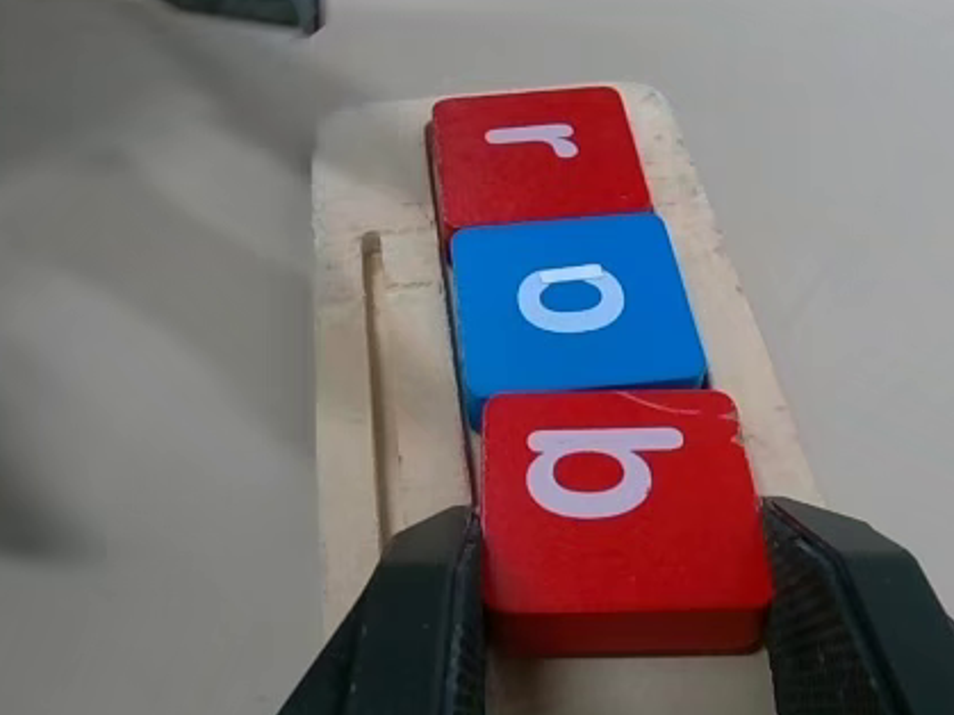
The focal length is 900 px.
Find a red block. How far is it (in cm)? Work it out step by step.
Position in the image: (622, 520)
Opposite edges: (484, 526), (759, 520)
Size in the image = √((759 − 484)² + (526 − 520)²) = 275 px
Actual size ≈ 2.9 cm
Depth = focal length × actual size ÷ size in the image = 900 × 2.9 ÷ 275 = 9.5 cm
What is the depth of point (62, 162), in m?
0.150
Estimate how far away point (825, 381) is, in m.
0.122
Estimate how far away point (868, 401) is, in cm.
12.0
